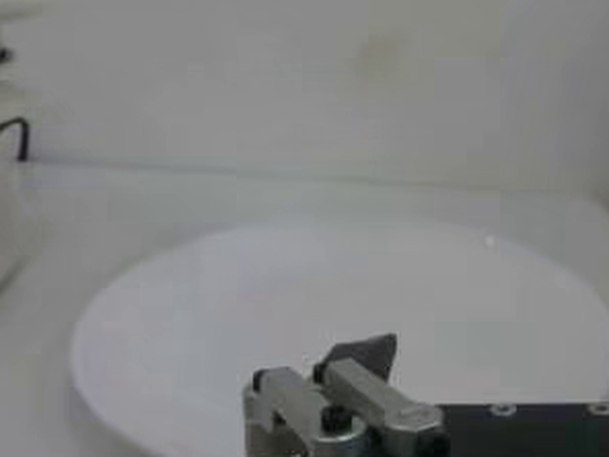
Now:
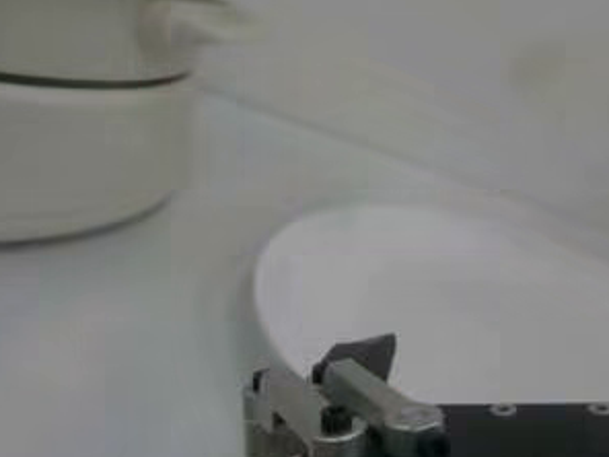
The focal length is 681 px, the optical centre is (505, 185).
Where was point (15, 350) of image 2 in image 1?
out of view
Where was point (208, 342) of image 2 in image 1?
[44, 406]
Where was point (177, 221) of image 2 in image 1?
[20, 299]
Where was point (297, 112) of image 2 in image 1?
[157, 158]
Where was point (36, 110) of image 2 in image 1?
out of view
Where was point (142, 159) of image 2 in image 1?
out of view
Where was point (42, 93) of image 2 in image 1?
out of view
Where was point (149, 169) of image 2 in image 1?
out of view
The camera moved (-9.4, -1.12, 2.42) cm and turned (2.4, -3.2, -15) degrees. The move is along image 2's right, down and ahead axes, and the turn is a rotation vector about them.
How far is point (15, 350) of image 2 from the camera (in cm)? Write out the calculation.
Same point in image 1: out of view, so can't triangulate
Depth by eye ≈ 27.5 cm
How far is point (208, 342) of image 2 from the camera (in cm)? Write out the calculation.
Same point in image 1: (44, 406)
Lens distortion: too large to triangulate
Depth by eye ≈ 32.2 cm
